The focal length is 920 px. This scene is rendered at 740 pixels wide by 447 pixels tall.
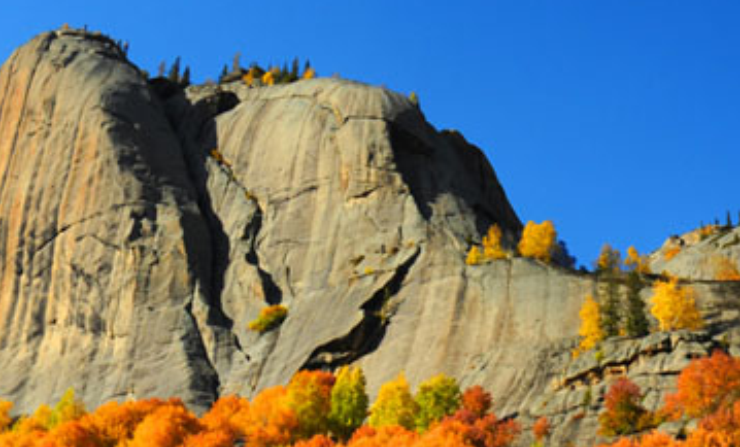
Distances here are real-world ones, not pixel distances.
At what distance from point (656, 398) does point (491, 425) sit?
14.5m

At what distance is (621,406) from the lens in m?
71.1

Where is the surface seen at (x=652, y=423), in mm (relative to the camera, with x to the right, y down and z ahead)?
(21828, 15473, 70300)

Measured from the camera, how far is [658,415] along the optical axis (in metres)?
71.2

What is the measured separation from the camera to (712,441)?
4989cm

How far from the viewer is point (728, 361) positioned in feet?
222

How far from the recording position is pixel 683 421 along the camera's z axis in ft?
218

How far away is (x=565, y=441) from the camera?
72452 millimetres

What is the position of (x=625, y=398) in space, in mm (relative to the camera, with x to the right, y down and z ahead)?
(20073, 13777, 71519)

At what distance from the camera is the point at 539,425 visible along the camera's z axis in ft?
247

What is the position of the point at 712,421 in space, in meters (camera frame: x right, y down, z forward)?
(20.75, 12.02, 55.04)

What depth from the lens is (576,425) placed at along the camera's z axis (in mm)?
74418

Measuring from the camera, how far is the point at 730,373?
66314 millimetres
